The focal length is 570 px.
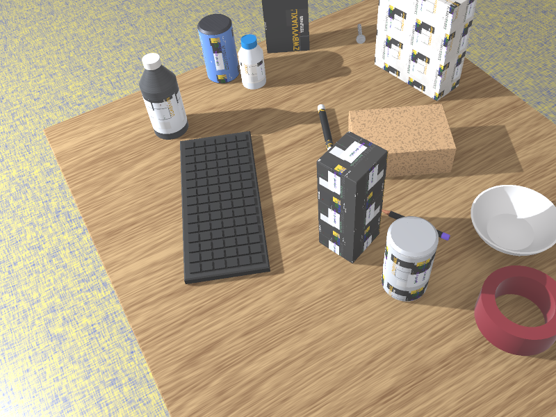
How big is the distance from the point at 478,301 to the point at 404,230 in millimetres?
149

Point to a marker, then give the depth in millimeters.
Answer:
[325,126], 1041 millimeters

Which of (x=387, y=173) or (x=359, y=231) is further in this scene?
(x=387, y=173)

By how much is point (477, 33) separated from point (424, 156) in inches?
60.60

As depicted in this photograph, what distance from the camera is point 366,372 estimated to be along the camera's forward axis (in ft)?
2.503

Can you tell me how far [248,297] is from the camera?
847mm

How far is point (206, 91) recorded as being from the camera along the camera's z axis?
114.9 centimetres

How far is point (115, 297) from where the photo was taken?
161.6 cm

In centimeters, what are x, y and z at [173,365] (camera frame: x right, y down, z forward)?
(-14.4, 21.7, 78.9)

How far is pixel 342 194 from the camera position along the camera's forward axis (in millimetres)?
762

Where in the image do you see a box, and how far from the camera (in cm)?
(408,137), 94.4 cm

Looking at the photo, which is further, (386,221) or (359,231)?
(386,221)

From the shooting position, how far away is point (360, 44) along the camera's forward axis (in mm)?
1206

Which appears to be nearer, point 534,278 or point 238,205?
point 534,278

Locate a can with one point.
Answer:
(409, 258)

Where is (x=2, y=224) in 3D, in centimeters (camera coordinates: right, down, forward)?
(-87.2, 5.2, 181.4)

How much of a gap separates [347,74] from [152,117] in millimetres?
397

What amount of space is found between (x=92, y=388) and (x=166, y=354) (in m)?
0.766

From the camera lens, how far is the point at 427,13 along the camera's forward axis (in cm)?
97.8

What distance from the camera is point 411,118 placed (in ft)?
3.190
